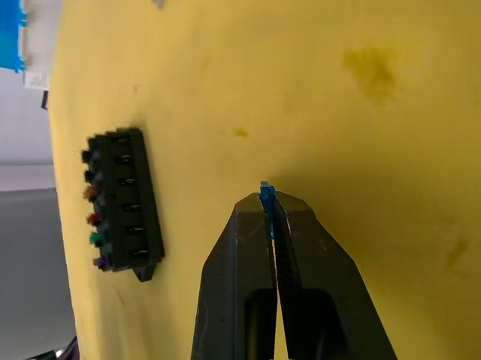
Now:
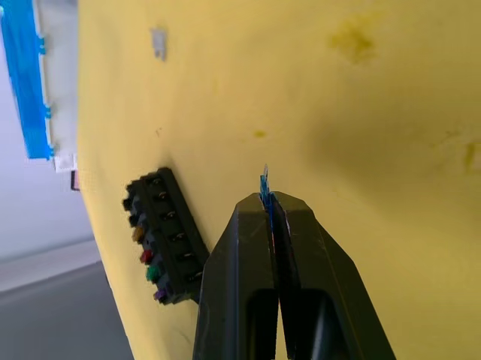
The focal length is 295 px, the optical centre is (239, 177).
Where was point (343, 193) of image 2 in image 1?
hidden
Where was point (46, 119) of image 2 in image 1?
[21, 27]
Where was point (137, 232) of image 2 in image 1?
[89, 190]
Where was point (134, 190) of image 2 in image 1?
[96, 146]
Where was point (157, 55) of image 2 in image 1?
[152, 0]
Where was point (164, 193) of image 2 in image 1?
[129, 156]
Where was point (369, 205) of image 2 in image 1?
hidden
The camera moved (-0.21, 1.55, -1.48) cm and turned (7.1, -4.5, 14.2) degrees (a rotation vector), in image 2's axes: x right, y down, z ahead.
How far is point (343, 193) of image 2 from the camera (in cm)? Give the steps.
Same point in image 1: hidden, so can't triangulate
Depth: about 9.7 cm
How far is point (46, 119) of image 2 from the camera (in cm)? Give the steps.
Same point in image 1: (21, 27)
Lens distortion: small
With the camera's turn undone = (21, 27) rotated by (-7.1, 4.5, -14.2) degrees = (40, 126)
Disparity in y = 126 - 119 = 7 px, too small to triangulate
Depth: about 50.4 cm
